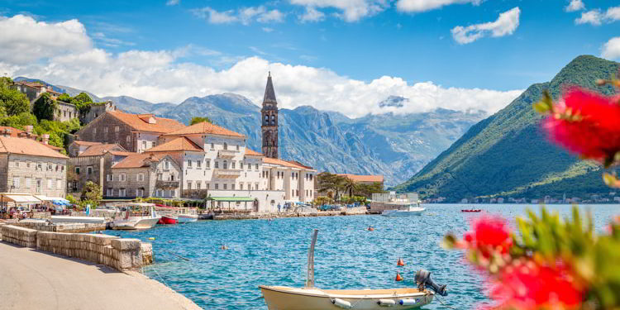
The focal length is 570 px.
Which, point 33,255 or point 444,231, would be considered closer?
point 33,255

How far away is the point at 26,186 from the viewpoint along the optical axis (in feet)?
229

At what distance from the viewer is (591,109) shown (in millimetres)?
2971

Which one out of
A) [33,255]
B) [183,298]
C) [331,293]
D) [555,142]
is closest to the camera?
[555,142]

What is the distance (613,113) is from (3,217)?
63.3 metres

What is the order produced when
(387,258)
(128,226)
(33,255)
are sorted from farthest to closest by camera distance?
(128,226), (387,258), (33,255)

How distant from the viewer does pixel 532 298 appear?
8.27 feet

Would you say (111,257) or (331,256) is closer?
(111,257)

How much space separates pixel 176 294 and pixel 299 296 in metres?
3.97

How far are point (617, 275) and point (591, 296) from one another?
456 millimetres

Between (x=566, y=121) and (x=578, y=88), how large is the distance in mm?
229

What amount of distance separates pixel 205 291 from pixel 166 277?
3.34m

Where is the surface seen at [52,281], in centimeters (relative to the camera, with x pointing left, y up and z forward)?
(759, -373, 1681)

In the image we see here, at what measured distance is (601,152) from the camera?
3.16 m

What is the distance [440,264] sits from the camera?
114ft

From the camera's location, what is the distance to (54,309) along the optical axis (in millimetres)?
13203

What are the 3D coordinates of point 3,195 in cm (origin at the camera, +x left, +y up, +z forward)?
(3201, -423, 5962)

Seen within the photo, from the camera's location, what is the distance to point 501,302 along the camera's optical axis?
3113mm

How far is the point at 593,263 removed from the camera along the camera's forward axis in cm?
230

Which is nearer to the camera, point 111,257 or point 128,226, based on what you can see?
point 111,257

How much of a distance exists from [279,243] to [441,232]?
86.7 feet

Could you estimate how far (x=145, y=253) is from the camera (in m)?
28.6

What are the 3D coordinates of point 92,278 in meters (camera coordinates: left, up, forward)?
(6.72, -3.80, 17.61)
